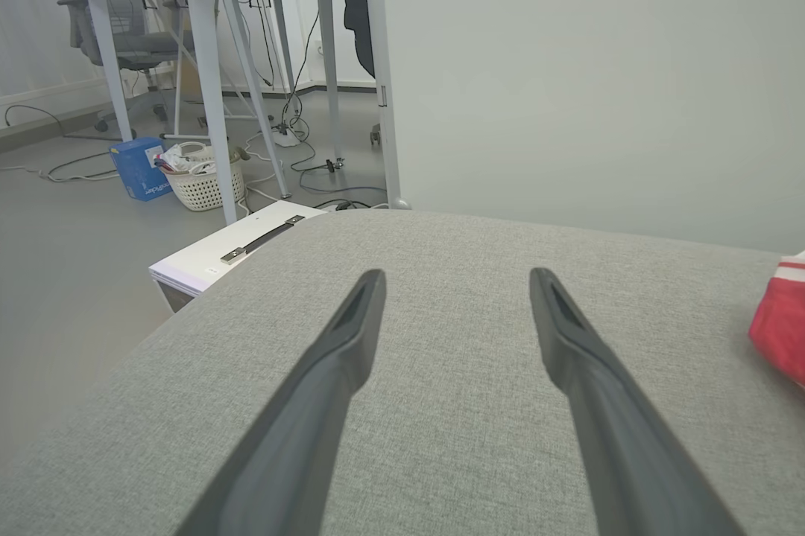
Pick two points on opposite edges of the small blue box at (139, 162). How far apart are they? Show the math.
Actual span: about 21.6 cm
Edges: (133, 140), (150, 199)
Span in pixels = sqrt((150 - 133)^2 + (199 - 140)^2) = 61 px
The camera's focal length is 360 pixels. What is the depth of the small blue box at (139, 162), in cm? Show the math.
Depth = focal length * actual span / span in pixels = 360 * 21.6 / 61 = 127.5 cm
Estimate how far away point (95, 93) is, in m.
2.226
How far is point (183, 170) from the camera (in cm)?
118.3
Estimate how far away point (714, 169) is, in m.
0.523
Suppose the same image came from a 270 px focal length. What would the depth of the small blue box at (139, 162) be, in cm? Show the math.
Depth = focal length * actual span / span in pixels = 270 * 21.6 / 61 = 95.6 cm
